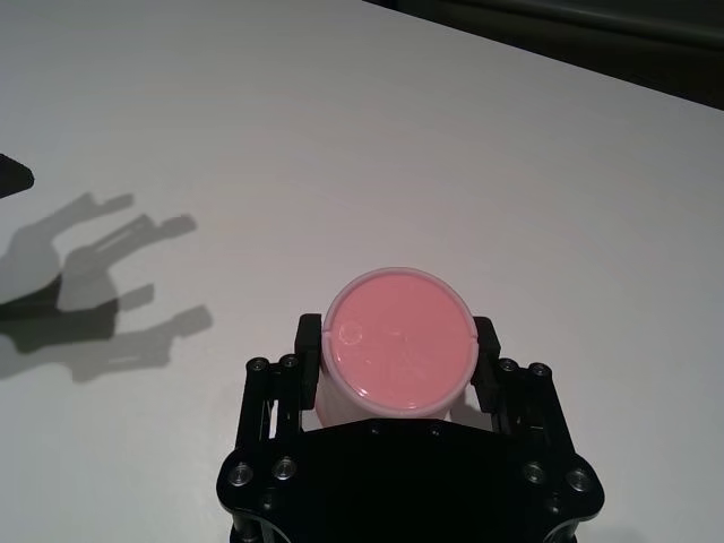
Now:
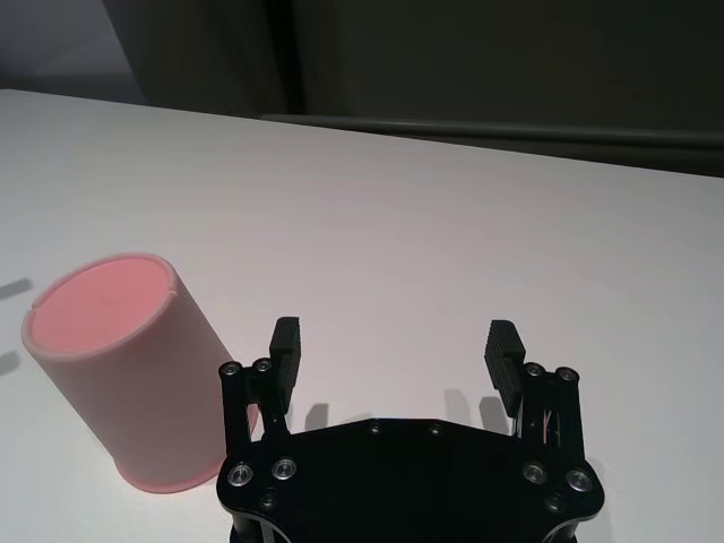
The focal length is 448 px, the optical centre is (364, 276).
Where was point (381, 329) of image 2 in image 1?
[575, 336]
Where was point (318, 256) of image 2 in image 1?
[498, 230]
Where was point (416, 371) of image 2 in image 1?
[614, 390]
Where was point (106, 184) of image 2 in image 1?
[239, 91]
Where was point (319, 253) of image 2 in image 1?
[499, 227]
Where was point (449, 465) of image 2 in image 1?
on the gripper
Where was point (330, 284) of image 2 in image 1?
[516, 271]
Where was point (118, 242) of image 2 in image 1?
[272, 177]
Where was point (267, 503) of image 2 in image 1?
on the gripper
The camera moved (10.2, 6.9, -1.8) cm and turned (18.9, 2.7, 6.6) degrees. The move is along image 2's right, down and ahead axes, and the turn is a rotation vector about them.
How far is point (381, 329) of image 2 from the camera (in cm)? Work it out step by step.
In image 1: (575, 336)
Lens distortion: small
Without the rotation = (575, 336) rotated by (-18.9, -2.7, -6.6) degrees = (583, 469)
Parallax in x = 583 - 381 = 202 px
Pixels from centre = 583 - 364 = 219 px
Depth = (focal length × move right - pixels from centre × move ahead) / parallax = (448 × 10.2 - 219 × (-1.8)) / 202 = (4569.6 - (-394.2)) / 202 = 4963.8 / 202 = 24.6 cm
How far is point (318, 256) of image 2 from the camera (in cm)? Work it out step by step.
In image 1: (498, 230)
Lens distortion: small
Without the rotation = (498, 230) rotated by (-18.9, -2.7, -6.6) degrees = (479, 365)
Parallax in x = 479 - 318 = 161 px
Pixels from centre = 479 - 364 = 115 px
Depth = (focal length × move right - pixels from centre × move ahead) / parallax = (448 × 10.2 - 115 × (-1.8)) / 161 = (4569.6 - (-207)) / 161 = 4776.6 / 161 = 29.7 cm
